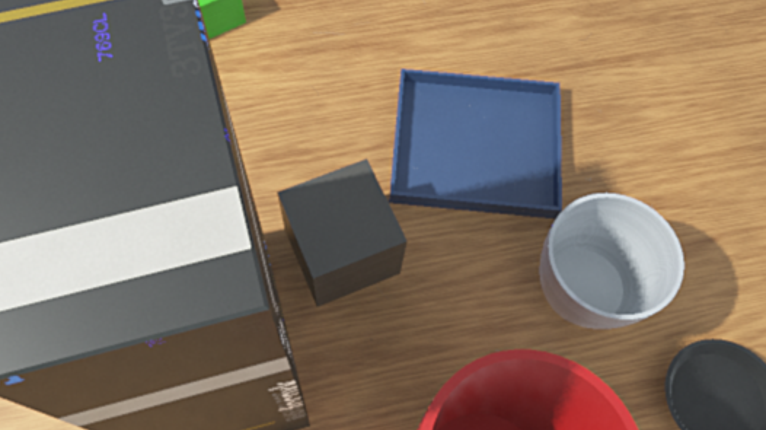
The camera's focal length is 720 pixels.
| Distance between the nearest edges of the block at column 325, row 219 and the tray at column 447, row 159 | 1.0 centimetres |
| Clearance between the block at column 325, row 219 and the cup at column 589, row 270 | 5.7 centimetres |
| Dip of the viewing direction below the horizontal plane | 66 deg |
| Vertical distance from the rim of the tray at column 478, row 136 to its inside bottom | 0.9 centimetres |
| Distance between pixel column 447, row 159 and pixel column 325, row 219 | 8.8 centimetres |
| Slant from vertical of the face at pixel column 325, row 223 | 90 deg |
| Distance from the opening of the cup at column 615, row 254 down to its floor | 4.1 centimetres |
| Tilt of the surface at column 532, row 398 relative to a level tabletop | 86 deg |
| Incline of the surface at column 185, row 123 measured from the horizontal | 0 deg |
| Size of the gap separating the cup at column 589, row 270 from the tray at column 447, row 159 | 1.4 centimetres |
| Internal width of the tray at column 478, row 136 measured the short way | 6.9 centimetres |
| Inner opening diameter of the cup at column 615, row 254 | 5.1 centimetres |
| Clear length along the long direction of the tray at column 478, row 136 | 7.8 centimetres |
